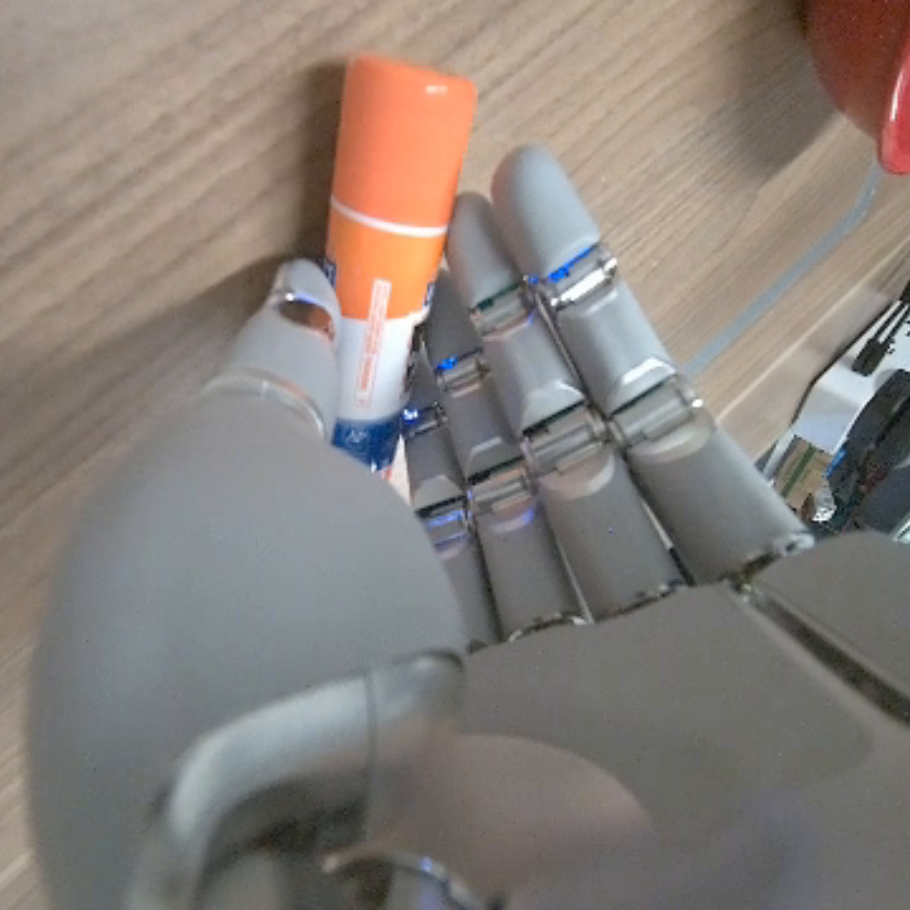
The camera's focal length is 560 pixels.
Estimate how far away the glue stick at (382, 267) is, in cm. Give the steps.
Actual size ~ 2.3 cm
Opposite edges: (328, 256), (434, 279)
Size in the image = sqrt((434 - 328)**2 + (279 - 256)**2) = 108 px
Distance = focal length * actual size / size in the image = 560 * 2.3 / 108 = 11.9 cm
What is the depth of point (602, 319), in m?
0.11
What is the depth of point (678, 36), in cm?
18.2
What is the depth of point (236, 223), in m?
0.13
